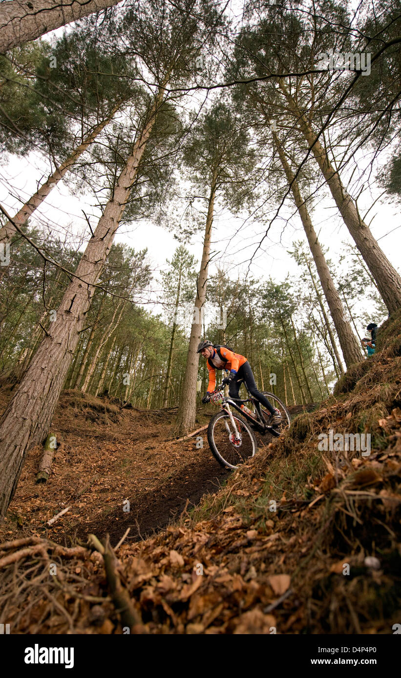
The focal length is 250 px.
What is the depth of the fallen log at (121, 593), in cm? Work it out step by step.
Opposite edges: (105, 537), (144, 632)
Physical size ~ 39.8 cm
Size in the image = sqrt((144 - 105)**2 + (632 - 537)**2) = 103 px
Depth = focal length * physical size / size in the image = 250 * 39.8 / 103 = 96.6 cm
